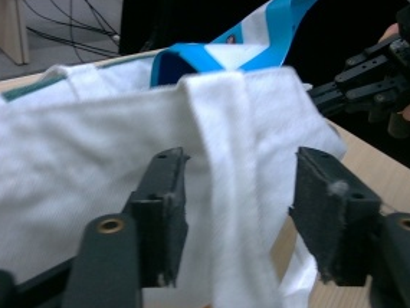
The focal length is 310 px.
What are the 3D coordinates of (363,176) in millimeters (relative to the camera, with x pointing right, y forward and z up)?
(251, 486, -35)

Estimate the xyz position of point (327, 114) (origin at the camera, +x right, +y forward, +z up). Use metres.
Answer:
(0.111, 0.277, 0.036)

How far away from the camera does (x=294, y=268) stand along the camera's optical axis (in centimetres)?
32.5

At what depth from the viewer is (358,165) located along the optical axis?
1.665 ft

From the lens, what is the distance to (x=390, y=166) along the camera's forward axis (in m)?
0.535

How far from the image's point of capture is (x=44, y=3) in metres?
1.843

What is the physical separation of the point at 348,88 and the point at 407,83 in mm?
47

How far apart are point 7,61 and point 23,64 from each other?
0.194ft

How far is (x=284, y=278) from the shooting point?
0.313 meters

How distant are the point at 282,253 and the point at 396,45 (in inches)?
9.13

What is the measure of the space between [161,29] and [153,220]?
1.135 meters

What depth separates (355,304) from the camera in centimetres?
31.2

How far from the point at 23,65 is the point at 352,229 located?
1.611m

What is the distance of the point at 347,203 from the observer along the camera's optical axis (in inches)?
2.79

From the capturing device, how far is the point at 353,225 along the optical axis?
0.072 m

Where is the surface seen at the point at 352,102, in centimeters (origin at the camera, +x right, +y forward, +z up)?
(12.8, 26.7, 4.5)

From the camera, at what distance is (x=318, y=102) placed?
0.272 m

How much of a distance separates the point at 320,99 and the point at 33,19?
1.906 meters
